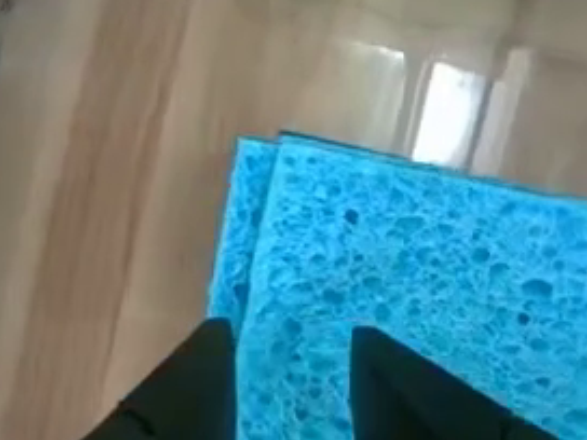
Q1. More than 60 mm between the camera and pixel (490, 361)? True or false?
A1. true

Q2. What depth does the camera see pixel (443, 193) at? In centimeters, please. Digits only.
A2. 13.2

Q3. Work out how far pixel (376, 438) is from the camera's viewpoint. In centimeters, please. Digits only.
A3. 9.0

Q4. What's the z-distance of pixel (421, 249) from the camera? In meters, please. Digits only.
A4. 0.129

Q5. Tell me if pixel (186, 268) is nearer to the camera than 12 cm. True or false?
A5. false

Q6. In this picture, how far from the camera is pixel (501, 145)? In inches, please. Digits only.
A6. 8.0

